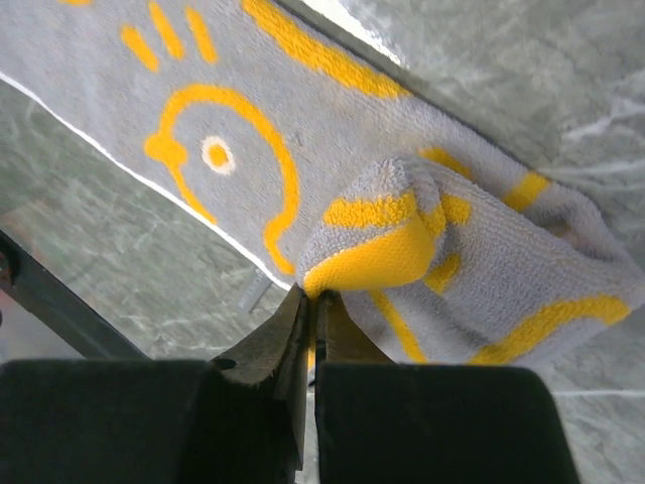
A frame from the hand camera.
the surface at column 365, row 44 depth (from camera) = 5.3 inches
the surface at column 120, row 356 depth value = 16.2 inches
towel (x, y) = column 403, row 242
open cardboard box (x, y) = can't see any open cardboard box
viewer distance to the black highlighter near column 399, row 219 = black highlighter not found
